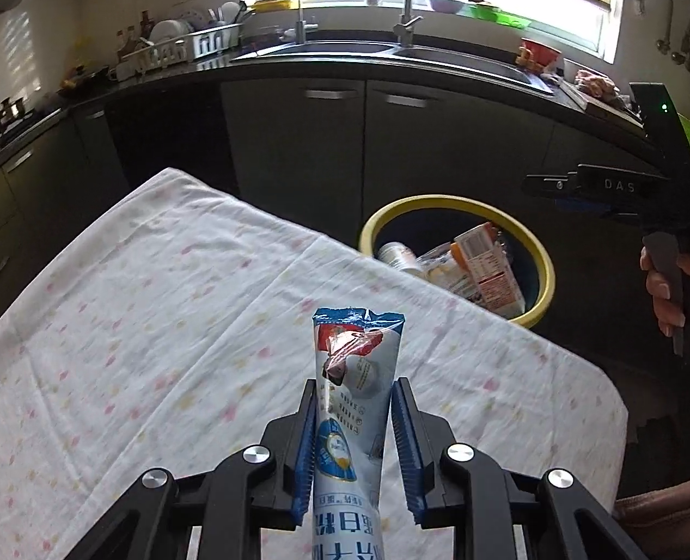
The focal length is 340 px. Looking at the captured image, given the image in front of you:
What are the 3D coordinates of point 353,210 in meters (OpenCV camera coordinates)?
(0.021, -0.188, 0.891)

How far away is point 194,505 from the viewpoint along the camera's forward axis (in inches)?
2.23

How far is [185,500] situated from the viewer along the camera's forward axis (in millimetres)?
58

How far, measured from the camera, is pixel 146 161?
1.017 m

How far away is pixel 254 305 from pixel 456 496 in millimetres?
214

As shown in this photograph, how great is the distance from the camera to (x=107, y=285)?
26.8 centimetres

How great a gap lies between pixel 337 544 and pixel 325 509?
1.3cm

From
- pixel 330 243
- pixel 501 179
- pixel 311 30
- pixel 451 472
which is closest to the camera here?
pixel 451 472

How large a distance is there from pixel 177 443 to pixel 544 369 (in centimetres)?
25.8

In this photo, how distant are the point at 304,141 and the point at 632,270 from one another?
0.926m

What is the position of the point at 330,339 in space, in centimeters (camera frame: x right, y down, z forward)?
(-0.5, 2.1, 11.8)

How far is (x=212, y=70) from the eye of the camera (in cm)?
70.1

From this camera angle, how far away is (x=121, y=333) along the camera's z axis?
0.230m

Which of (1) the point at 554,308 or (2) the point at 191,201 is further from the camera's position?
(1) the point at 554,308

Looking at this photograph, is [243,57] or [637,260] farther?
[243,57]

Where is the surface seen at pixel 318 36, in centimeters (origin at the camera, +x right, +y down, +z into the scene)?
(-10.0, -90.5, 99.8)

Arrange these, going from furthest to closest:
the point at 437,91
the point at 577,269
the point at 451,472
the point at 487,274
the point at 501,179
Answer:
1. the point at 577,269
2. the point at 501,179
3. the point at 437,91
4. the point at 487,274
5. the point at 451,472

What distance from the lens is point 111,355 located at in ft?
0.706

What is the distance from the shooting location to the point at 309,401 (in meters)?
0.100

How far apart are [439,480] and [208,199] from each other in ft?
1.224

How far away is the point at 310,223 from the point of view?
3.220 feet

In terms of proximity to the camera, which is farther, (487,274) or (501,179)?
(501,179)

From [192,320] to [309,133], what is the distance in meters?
0.656
